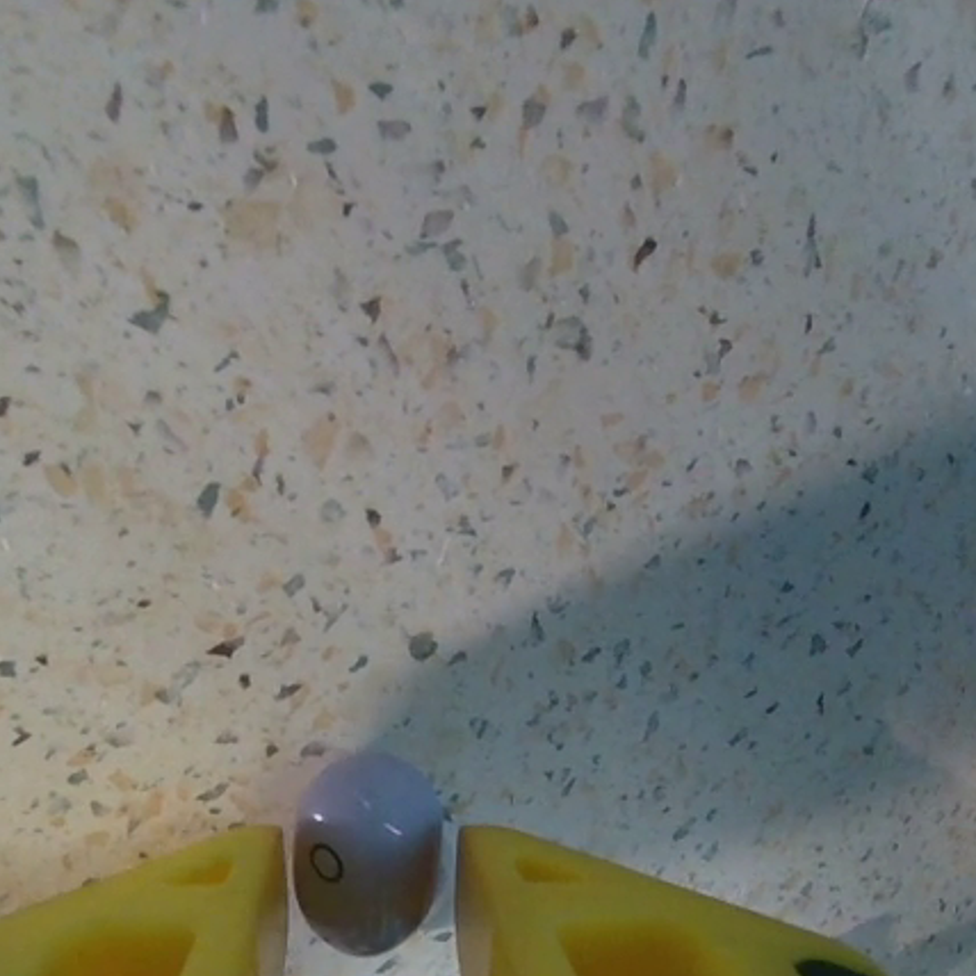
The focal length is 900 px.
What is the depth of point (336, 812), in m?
0.089
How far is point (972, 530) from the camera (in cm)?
14.3
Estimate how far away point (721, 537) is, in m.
0.115
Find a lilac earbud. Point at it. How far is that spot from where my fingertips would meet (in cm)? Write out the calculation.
Where the fingertips would meet: pixel (372, 872), depth ≈ 9.3 cm
Lilac earbud: pixel (368, 826), depth ≈ 8.8 cm
Ahead = object depth - fingertip depth = 8.8 - 9.3 = -0.5 cm
Right of the fingertips ≈ 0.0 cm
Down from the fingertips ≈ -0.6 cm
Total distance = √(ahead² + right² + down²) = √((-0.5)² + 0.0² + (-0.6)²) = 0.8 cm
